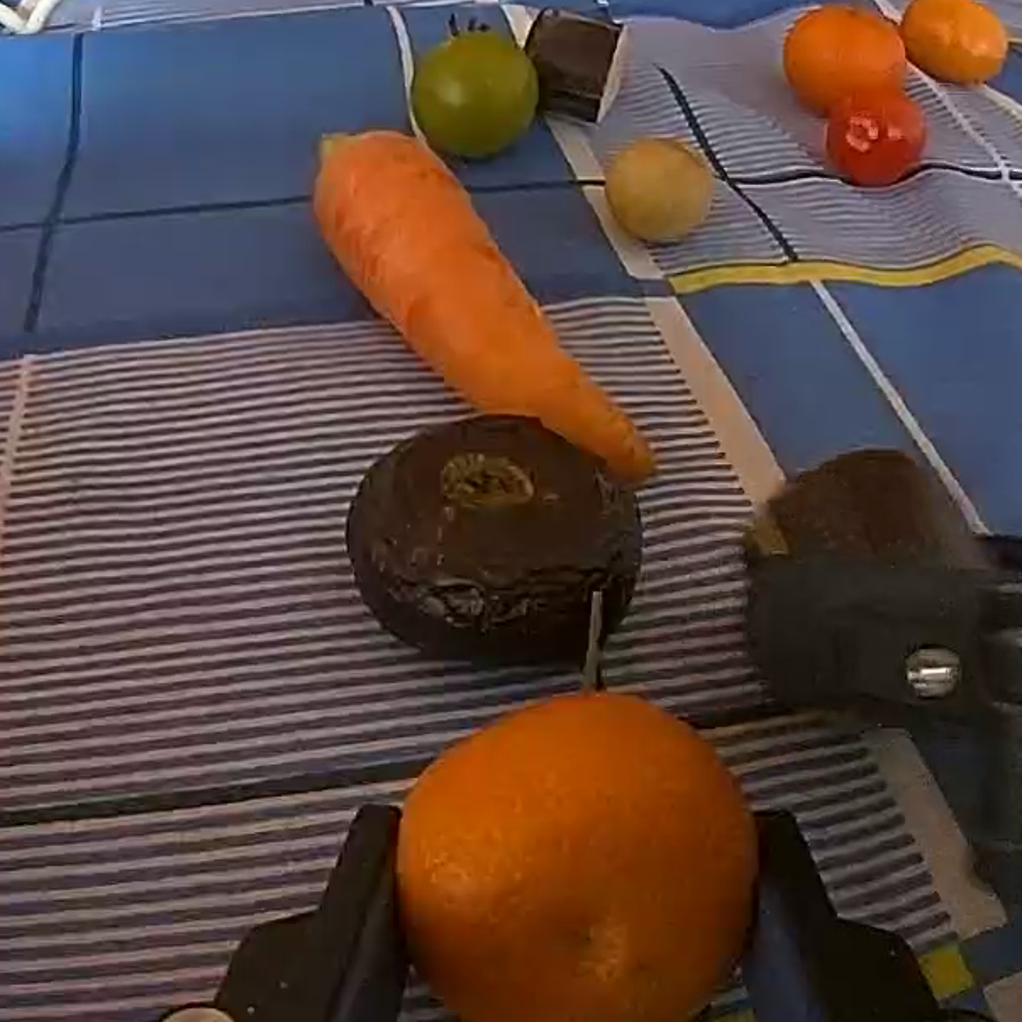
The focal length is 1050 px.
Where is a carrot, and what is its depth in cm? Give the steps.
Pixel: (472, 299)
Opposite edges: (419, 356), (522, 282)
Span in the image = sqrt((522 - 419)**2 + (356 - 282)**2) = 127 px
Actual span ~ 2.4 cm
Distance = focal length * actual span / span in the image = 1050 * 2.4 / 127 = 19.8 cm
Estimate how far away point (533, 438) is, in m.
0.157
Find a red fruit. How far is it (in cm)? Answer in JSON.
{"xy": [873, 138], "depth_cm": 25.5}
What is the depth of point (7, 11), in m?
0.295
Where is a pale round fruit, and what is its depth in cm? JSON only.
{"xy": [658, 188], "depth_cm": 22.5}
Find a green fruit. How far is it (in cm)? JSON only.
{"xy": [475, 95], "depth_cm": 23.8}
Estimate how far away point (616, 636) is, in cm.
15.8
